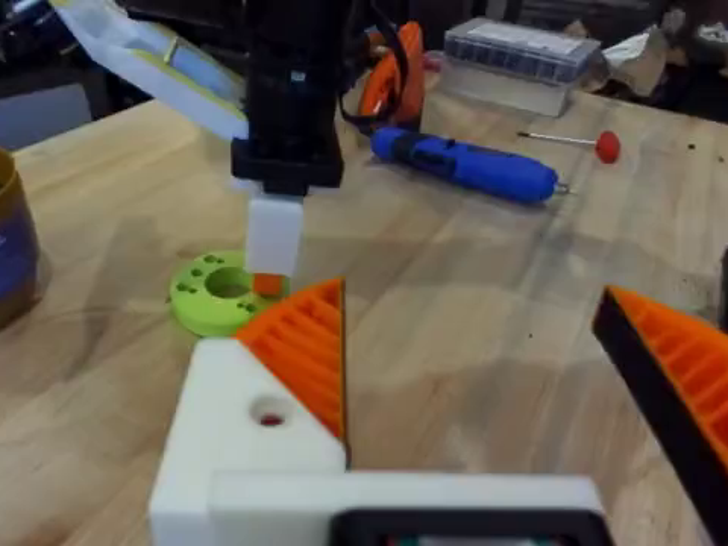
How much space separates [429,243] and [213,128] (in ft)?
0.847

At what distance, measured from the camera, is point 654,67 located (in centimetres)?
114.6

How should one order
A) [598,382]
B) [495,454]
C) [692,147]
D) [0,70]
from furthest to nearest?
[0,70] → [692,147] → [598,382] → [495,454]

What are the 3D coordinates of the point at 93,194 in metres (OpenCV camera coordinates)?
(-0.267, -0.077, 0.536)

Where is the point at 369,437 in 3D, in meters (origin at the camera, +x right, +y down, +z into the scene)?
(0.003, 0.101, 0.340)

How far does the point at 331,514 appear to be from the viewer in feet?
0.316

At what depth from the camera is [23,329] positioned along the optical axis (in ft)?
1.261

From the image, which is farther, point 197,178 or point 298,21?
point 197,178

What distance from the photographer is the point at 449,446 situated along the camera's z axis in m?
0.339

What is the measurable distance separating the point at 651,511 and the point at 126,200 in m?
0.495

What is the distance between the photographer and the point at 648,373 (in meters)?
0.170

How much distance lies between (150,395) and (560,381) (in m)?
0.278

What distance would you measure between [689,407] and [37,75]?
64.91 inches

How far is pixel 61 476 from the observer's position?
29.9 centimetres

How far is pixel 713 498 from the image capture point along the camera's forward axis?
0.465 feet

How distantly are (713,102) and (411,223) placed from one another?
0.980 m

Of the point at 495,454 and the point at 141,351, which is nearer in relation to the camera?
the point at 495,454

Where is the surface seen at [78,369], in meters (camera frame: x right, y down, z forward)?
(-0.191, 0.064, 0.361)

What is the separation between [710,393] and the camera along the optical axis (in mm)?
162

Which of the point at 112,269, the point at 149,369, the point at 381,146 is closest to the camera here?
the point at 149,369

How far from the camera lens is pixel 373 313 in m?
0.433

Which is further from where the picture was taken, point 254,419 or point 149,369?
point 149,369

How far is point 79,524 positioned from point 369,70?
796 millimetres
